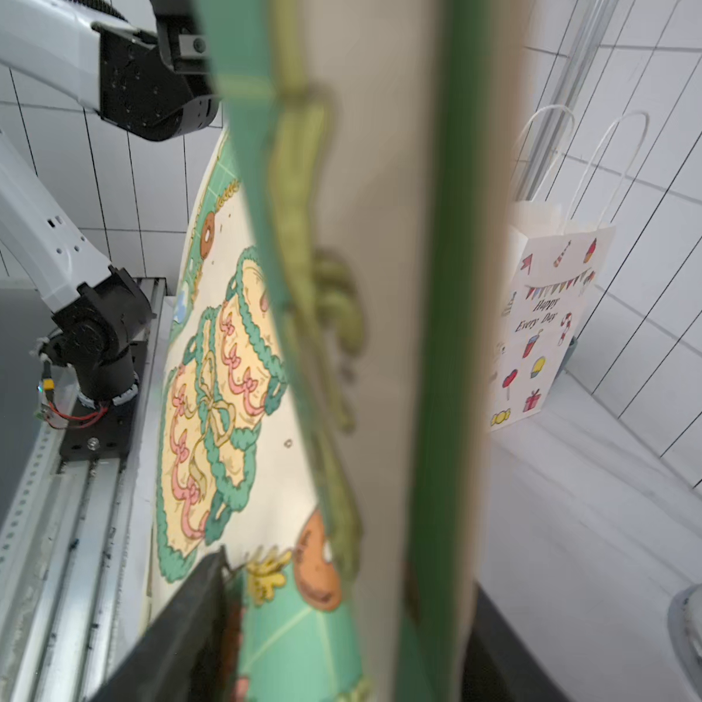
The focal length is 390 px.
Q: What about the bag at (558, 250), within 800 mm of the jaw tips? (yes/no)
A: Yes
